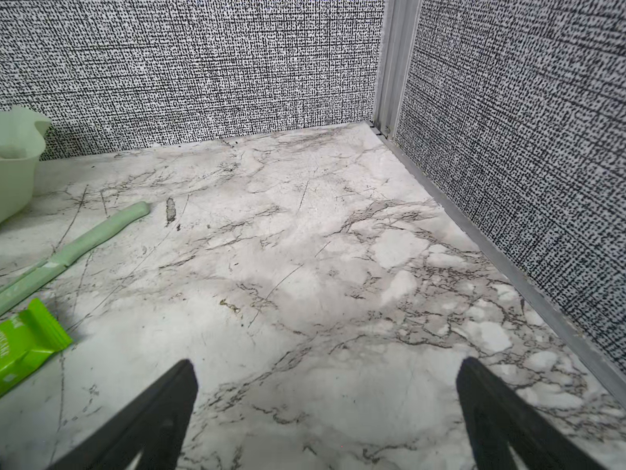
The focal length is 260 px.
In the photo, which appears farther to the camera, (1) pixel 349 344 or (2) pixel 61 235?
(2) pixel 61 235

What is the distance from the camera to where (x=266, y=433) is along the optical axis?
0.511 feet

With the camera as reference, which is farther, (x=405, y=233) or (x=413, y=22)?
(x=413, y=22)

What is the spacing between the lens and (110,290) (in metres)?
0.23

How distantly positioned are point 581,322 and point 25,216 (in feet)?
1.82

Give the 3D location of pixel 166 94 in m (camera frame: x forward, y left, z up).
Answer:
(0.371, 0.202, 0.182)

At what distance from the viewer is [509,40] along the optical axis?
0.25 metres

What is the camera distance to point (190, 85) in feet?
1.20

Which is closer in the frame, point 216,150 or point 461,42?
point 461,42

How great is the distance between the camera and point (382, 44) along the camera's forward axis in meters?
0.36

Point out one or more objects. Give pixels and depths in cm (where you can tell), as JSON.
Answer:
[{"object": "green packet", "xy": [3, 362]}, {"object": "pale green knife", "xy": [60, 260], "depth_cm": 24.2}]

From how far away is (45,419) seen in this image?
16.4cm

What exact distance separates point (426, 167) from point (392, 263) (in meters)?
0.23

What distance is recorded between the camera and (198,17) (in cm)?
32.1

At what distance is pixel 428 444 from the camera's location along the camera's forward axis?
0.15m

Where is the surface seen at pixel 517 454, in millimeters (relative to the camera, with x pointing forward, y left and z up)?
(66, -53, -52)

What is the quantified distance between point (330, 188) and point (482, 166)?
0.607 ft

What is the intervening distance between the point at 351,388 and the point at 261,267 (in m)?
0.12
